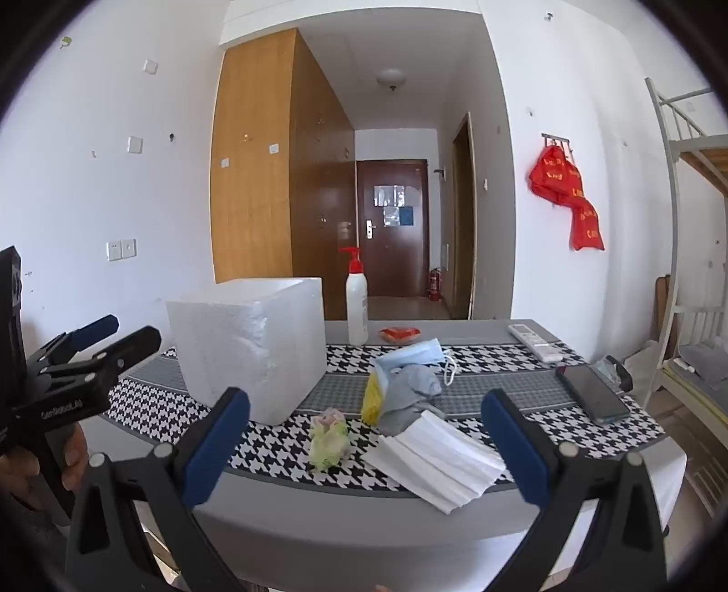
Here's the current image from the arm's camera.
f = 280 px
| lens-to-pixel column 483, row 293 distance (meters) | 1.9 |
| lens-to-pixel column 204, row 202 distance (meters) | 1.5 |
| lens-to-pixel column 304, row 140 distance (meters) | 1.6 |
| lens-to-pixel column 143, row 274 distance (meters) | 1.1 |
| lens-to-pixel column 531, row 279 distance (meters) | 1.3 |
| lens-to-pixel column 531, row 174 distance (meters) | 1.1 |
| pixel column 483, row 293 to pixel column 143, row 274 dist (meters) | 2.2 |
